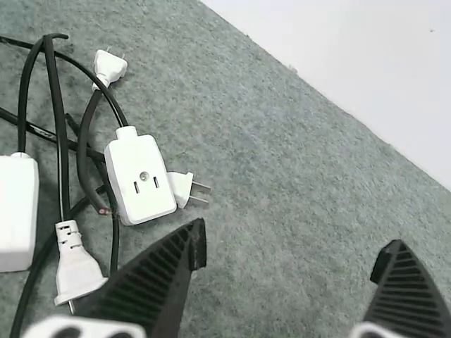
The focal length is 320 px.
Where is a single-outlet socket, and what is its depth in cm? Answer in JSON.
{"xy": [141, 184], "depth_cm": 19.9}
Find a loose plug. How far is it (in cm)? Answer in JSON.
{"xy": [74, 267], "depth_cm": 16.0}
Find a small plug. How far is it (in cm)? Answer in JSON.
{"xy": [184, 189], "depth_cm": 22.0}
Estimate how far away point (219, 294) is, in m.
0.20
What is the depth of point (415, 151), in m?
0.44
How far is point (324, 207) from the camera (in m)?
0.30
